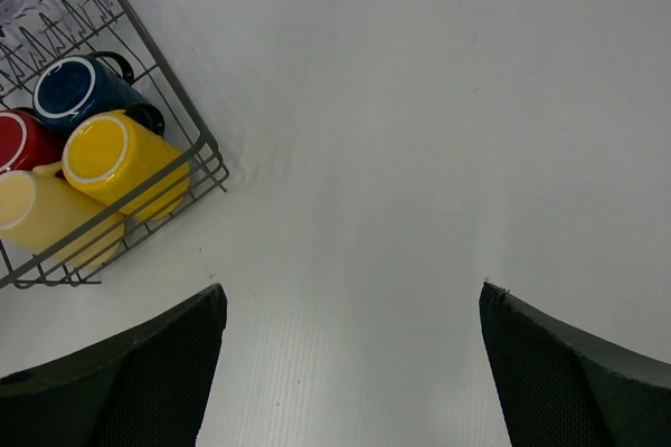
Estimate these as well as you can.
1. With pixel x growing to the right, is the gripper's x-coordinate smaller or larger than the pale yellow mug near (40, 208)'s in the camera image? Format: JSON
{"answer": "larger"}
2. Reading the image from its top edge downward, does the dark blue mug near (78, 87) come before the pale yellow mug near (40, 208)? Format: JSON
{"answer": "yes"}
